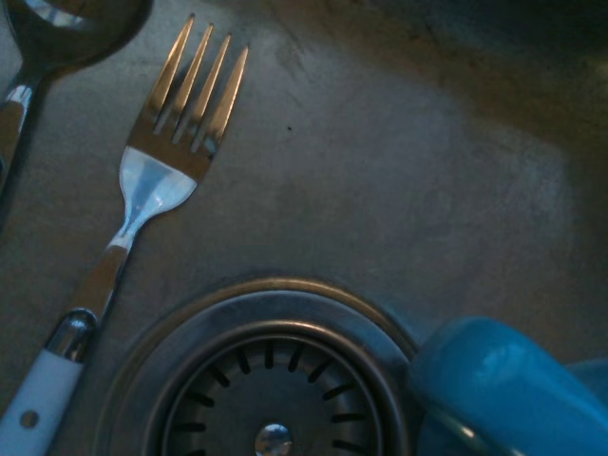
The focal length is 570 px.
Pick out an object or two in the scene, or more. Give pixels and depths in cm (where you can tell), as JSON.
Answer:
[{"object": "strainer ring", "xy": [267, 381]}, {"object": "fork", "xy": [157, 181], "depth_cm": 19.8}]

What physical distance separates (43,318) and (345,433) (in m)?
0.111

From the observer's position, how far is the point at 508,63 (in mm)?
223

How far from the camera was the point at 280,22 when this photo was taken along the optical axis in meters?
0.211

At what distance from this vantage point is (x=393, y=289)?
20.9cm

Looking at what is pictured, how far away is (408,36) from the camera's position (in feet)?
0.713

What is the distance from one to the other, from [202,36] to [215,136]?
0.120ft

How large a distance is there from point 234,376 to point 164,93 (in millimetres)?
102

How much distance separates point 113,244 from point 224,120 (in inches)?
2.28

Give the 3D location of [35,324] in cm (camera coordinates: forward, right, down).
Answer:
(19.2, -9.2, 3.1)

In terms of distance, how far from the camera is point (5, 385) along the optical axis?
18.9 centimetres

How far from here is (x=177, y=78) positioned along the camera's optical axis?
0.203 m

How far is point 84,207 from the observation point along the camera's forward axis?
0.197 meters

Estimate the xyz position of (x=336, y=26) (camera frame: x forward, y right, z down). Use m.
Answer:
(0.214, 0.009, -0.077)

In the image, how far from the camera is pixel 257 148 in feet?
0.676
